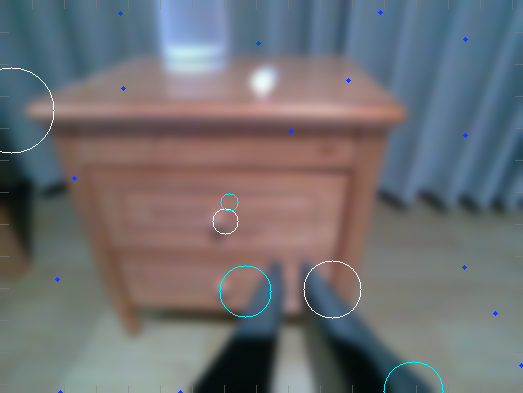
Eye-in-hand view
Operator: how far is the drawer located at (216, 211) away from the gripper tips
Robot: roughly 39 cm
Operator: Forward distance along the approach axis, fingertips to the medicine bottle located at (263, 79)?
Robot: roughly 36 cm
